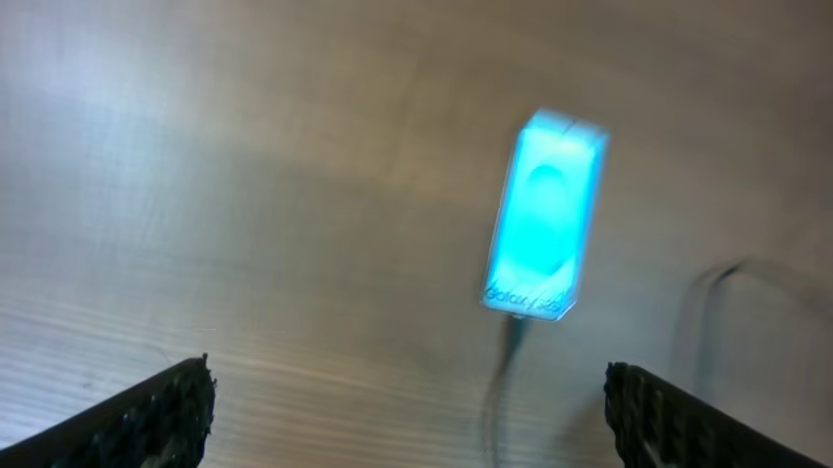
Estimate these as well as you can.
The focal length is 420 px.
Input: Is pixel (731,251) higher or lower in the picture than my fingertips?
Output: higher
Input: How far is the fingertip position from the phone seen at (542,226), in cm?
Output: 25.4 centimeters
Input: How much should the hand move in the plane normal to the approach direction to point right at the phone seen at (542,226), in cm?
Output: right 9.6 centimeters, down 6.5 centimeters
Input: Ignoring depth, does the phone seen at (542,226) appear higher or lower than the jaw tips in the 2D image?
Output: higher
